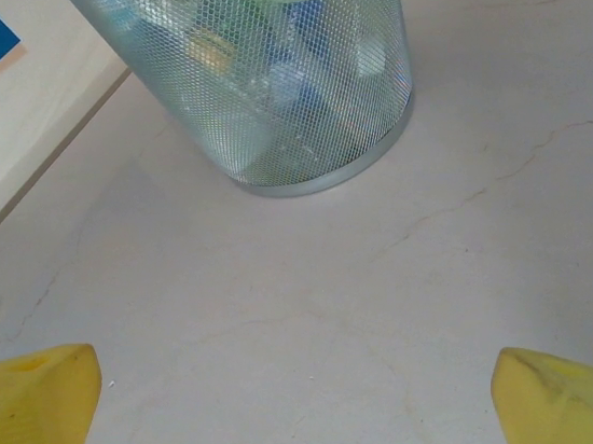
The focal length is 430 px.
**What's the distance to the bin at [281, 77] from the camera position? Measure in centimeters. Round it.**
29 cm

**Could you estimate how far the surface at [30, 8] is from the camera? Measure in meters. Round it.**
0.61 m

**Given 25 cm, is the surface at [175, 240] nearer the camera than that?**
No

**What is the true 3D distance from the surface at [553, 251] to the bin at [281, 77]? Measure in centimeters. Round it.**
21 cm

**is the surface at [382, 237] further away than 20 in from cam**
No

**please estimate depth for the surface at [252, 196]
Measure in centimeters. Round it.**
41 cm

